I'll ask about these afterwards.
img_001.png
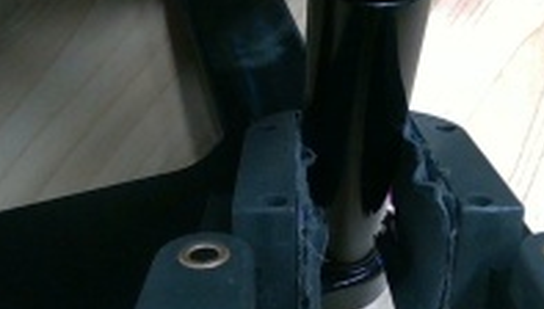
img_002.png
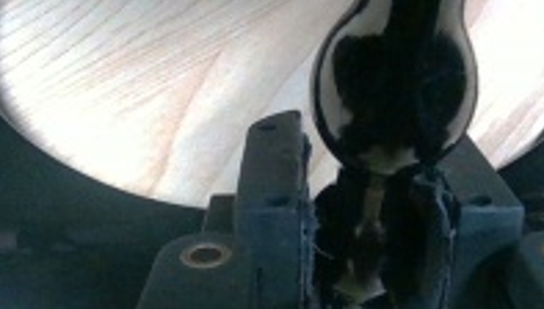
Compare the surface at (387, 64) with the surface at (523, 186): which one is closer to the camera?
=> The surface at (387, 64).
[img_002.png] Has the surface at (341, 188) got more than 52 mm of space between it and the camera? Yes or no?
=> Yes.
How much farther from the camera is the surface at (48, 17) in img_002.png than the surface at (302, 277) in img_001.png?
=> 107 mm.
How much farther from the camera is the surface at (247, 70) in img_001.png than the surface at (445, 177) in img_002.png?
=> 69 mm.
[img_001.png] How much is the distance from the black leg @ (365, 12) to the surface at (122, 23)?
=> 129 mm.
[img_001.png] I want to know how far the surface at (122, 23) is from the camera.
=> 188 mm.
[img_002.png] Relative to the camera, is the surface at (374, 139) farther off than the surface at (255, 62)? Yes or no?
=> No.
